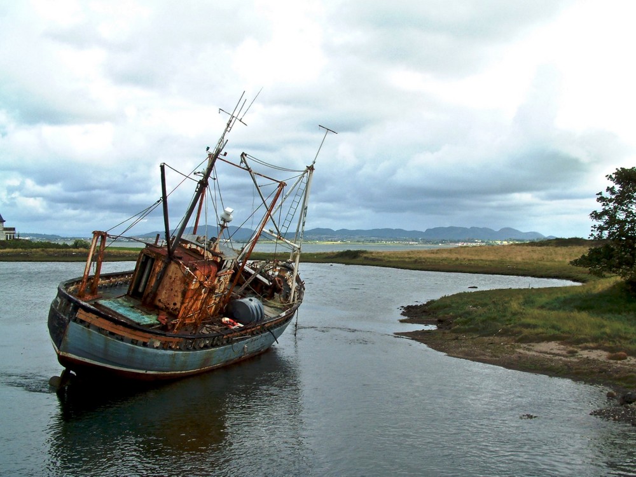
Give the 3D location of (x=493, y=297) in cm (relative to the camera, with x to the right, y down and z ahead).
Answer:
(1307, 437, 4159)

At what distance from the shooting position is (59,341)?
18797 mm

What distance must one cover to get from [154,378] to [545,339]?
1830 centimetres

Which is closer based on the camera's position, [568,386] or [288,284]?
[568,386]

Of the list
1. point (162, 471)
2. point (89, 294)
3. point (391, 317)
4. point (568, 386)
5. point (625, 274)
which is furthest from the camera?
point (391, 317)

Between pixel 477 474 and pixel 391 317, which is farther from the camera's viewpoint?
pixel 391 317

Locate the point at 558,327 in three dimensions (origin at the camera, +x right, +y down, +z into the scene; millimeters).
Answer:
(12084, 4485, 28094)

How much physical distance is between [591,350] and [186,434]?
17.7 meters

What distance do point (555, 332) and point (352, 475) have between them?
1731cm

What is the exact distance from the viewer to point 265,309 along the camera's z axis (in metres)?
32.6

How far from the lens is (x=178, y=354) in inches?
824

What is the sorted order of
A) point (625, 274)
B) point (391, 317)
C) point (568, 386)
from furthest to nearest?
point (391, 317) → point (625, 274) → point (568, 386)

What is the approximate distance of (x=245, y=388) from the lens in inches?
853

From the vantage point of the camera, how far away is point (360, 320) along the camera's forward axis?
40.5 m

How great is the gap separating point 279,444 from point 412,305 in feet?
106

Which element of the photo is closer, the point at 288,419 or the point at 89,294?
the point at 288,419

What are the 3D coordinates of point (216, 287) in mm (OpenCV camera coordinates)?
(-4449, 2134, 24547)

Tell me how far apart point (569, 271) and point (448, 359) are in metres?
56.6

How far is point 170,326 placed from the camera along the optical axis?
72.6 ft

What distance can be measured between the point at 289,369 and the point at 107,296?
32.8 ft

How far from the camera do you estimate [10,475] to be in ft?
44.5

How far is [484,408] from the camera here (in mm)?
19141

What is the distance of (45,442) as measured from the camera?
1552 centimetres
